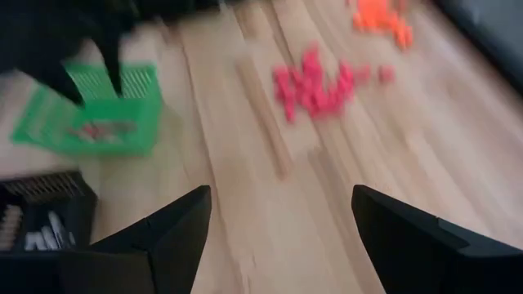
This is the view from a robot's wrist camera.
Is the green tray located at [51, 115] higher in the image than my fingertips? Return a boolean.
True.
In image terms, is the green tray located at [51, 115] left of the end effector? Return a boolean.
True
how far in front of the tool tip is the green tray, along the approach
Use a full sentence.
The along-axis distance from the fingertips to the green tray works out to 236 mm.
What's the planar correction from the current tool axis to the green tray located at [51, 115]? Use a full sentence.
Move the gripper 280 mm to the left and 22 mm down.
